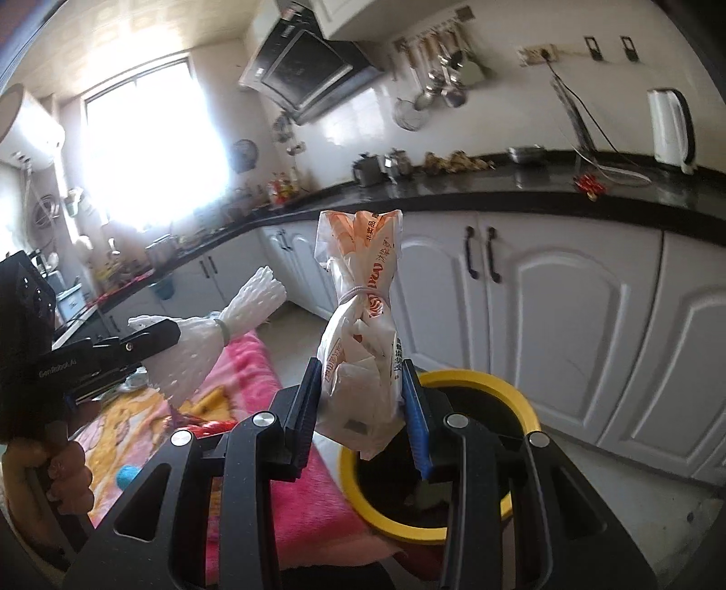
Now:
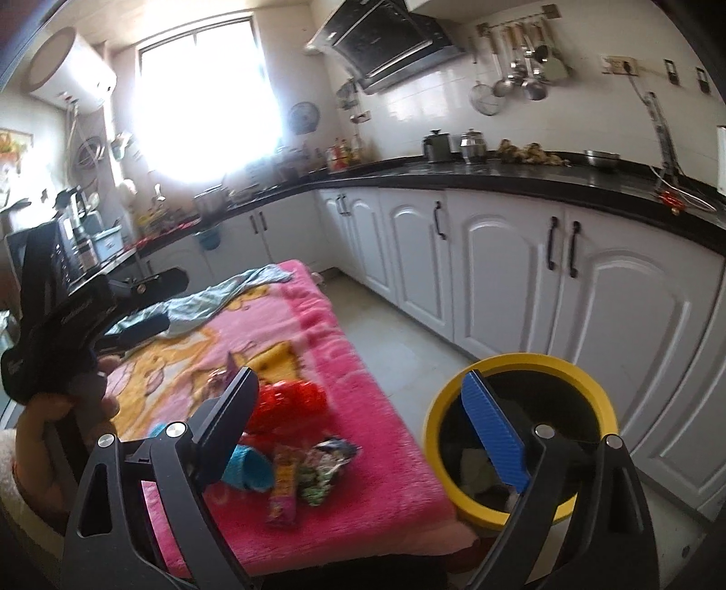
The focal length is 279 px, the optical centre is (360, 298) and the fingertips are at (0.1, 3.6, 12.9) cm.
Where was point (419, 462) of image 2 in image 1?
[323, 484]
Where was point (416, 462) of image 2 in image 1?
[319, 484]
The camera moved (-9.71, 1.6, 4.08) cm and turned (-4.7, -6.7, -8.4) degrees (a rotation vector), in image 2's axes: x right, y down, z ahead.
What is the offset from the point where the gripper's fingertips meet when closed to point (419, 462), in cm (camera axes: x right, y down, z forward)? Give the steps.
In image 1: (323, 484)
Lens distortion: too large to triangulate
Estimated depth ≈ 23.7 cm
Right of the camera ≈ 5.8 cm
Down from the camera ≈ 16.1 cm
Offset = (right, down, depth) - fingertips = (5.8, 16.1, 23.7) - (0.1, 3.6, 12.9) = (5.7, 12.5, 10.8) cm
Would closing now pinch that exact spot? no
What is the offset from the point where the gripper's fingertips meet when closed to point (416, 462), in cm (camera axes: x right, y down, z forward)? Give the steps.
In image 1: (319, 484)
Lens distortion: too large to triangulate
Estimated depth ≈ 23.7 cm
Right of the camera ≈ 5.5 cm
Down from the camera ≈ 16.1 cm
Offset = (right, down, depth) - fingertips = (5.5, 16.1, 23.7) - (0.1, 3.6, 12.9) = (5.4, 12.5, 10.8) cm
Would closing now pinch that exact spot? no
